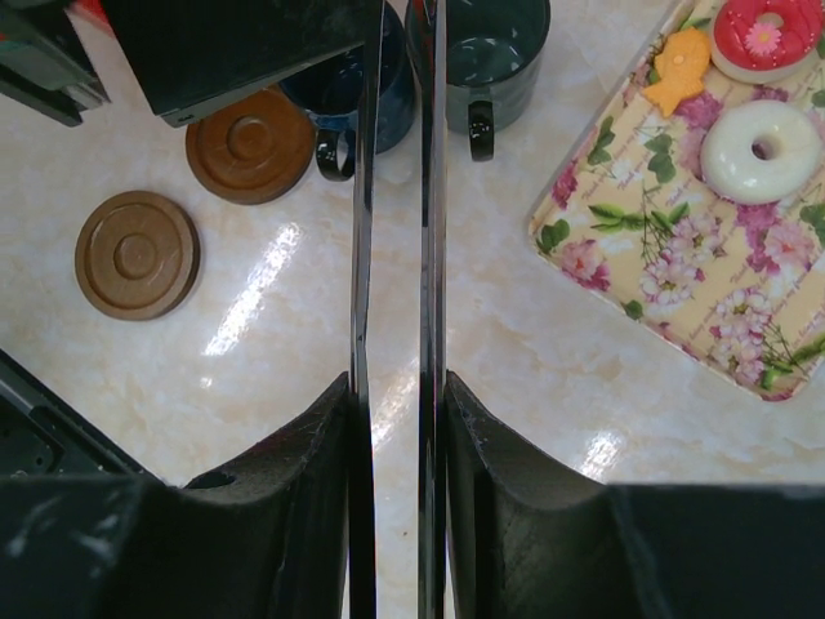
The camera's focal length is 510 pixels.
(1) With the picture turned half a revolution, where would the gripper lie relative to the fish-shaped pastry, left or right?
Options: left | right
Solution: right
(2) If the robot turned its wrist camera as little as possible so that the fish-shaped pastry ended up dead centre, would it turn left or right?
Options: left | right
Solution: right
